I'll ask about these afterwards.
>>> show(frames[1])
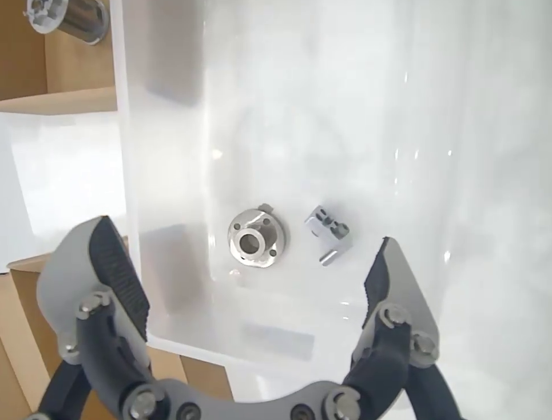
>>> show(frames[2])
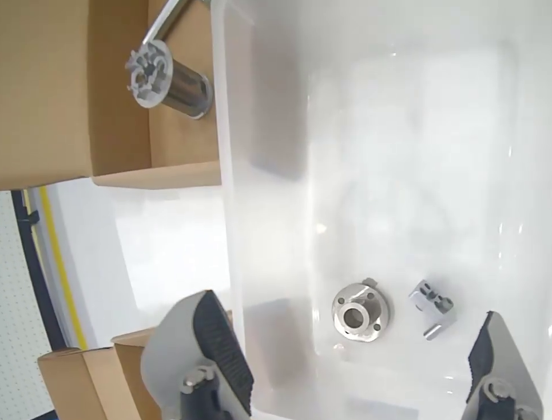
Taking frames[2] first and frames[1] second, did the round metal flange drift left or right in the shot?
Left
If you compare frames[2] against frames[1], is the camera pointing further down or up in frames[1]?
Down
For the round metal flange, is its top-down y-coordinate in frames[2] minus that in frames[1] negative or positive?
Positive
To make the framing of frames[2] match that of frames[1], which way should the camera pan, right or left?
Right
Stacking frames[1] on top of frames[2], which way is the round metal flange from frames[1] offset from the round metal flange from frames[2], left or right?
Left
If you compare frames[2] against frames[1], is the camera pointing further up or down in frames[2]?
Up
